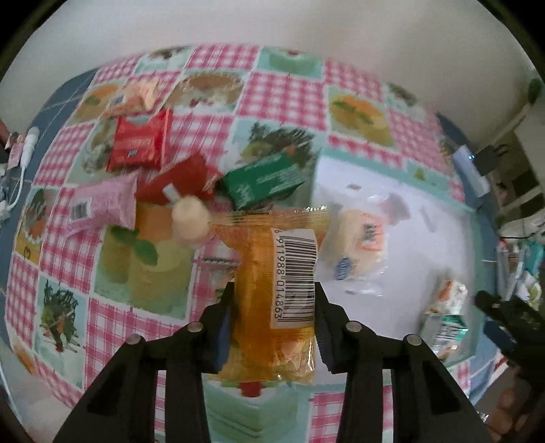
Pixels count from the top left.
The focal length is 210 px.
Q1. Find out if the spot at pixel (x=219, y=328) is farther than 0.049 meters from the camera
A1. yes

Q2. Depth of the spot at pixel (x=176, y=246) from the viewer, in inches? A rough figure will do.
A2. 7 inches

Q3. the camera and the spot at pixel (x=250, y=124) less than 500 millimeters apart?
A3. yes

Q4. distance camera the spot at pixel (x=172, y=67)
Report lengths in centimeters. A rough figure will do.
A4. 25 centimeters

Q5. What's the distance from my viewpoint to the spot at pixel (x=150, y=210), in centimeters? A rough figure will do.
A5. 19 centimeters

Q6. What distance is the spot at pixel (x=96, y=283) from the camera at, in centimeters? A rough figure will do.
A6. 16 centimeters

